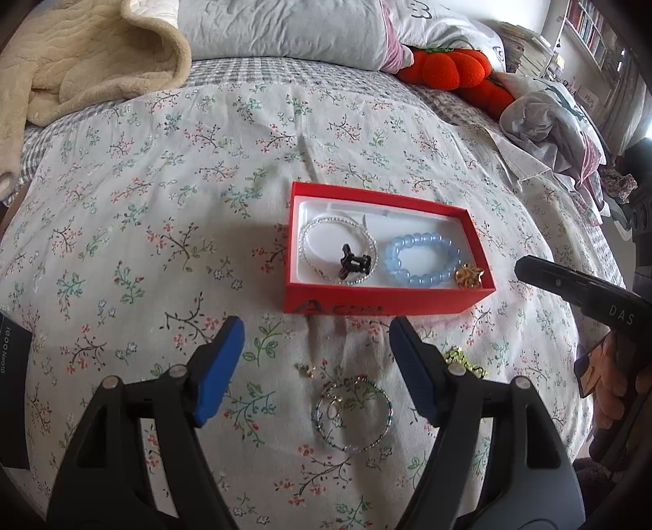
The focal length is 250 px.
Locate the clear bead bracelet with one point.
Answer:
(322, 228)

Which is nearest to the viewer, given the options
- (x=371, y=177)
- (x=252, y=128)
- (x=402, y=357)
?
(x=402, y=357)

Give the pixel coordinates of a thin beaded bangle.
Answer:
(353, 414)

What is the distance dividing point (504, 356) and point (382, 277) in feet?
0.58

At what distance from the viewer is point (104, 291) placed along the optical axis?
0.558ft

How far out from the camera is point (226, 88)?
0.32m

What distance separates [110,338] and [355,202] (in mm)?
244

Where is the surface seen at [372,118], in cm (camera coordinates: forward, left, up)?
(37.0, -9.7, 23.4)

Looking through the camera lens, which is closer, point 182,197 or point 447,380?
point 447,380

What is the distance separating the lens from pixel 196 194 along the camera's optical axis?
0.25m

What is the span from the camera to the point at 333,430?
0.16 meters

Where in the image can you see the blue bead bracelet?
[424, 261]

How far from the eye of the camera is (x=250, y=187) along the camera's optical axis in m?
0.26

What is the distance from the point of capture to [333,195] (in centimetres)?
20.7

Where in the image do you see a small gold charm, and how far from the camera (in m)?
(307, 369), 0.179 m

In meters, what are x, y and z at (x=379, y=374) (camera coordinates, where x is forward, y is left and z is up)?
(0.175, -0.050, -0.091)

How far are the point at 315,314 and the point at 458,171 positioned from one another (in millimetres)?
374

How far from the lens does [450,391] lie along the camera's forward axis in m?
0.06

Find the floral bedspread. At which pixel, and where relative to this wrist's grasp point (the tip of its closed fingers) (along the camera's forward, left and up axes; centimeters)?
(163,204), offset (10.2, 16.4, 9.2)

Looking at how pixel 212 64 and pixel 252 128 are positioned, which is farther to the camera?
pixel 212 64

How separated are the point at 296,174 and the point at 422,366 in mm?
252

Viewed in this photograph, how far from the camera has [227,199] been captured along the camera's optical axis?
0.803 feet
